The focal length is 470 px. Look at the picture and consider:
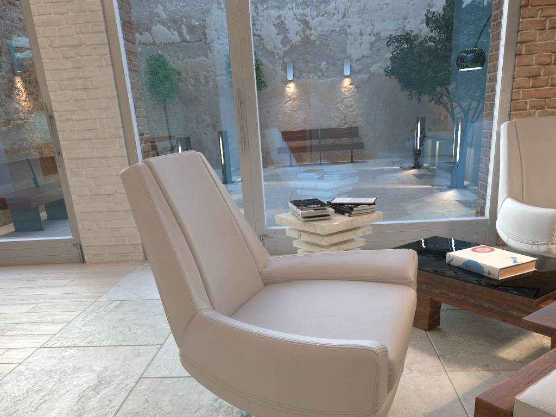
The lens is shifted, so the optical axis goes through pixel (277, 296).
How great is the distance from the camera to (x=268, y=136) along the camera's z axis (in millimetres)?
3802

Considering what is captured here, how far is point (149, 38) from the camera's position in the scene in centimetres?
362

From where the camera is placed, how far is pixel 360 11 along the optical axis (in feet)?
11.3

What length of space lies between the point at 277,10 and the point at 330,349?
125 inches

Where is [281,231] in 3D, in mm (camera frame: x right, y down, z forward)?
(30, -552, 4009)

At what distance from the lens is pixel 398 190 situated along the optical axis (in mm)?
3872

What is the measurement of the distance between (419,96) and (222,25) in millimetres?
1580

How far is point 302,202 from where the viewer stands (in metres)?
3.07

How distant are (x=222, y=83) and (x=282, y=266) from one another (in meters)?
2.27

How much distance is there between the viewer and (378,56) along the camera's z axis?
3538 mm

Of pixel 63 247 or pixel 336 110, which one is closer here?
pixel 336 110

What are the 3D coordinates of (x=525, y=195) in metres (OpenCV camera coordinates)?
(1.67, -0.68, 3.18)

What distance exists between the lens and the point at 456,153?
3.74m

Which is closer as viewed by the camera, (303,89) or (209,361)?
(209,361)

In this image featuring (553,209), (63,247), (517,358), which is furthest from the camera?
(63,247)

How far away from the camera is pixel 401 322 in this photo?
163cm

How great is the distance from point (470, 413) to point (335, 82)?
9.14ft

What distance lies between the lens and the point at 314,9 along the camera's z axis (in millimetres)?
3465

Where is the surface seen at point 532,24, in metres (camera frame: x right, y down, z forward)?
(1.78, -1.90, 3.31)

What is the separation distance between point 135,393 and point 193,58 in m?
2.74

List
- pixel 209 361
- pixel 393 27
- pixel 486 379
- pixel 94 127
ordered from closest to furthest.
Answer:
pixel 209 361
pixel 486 379
pixel 393 27
pixel 94 127

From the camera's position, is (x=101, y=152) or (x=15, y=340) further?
(x=101, y=152)

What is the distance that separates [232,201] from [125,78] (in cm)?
232
